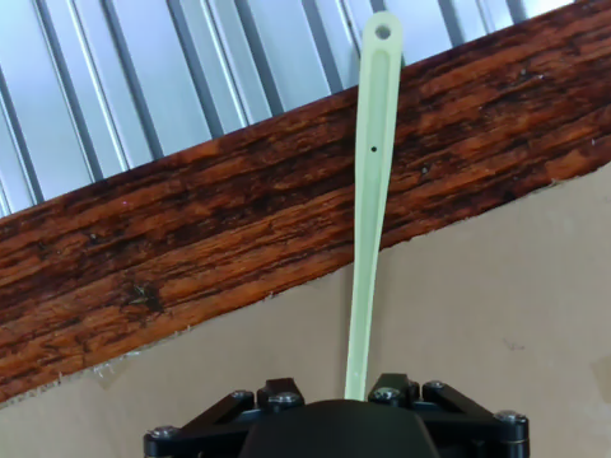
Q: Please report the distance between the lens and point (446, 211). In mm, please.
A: 332 mm
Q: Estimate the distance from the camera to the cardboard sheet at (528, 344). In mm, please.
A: 325 mm
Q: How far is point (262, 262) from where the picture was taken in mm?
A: 339 mm
